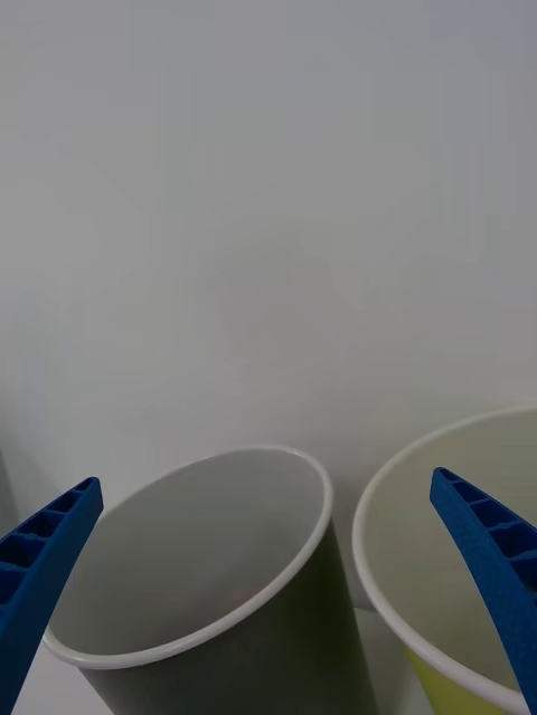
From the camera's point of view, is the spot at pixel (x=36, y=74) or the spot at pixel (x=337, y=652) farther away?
spot at pixel (x=36, y=74)
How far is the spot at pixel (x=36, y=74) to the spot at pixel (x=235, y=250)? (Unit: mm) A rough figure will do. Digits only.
309
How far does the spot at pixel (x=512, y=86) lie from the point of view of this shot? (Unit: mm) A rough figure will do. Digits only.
263
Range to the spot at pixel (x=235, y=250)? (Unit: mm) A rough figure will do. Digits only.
405
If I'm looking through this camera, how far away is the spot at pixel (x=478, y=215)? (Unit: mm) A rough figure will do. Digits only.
293
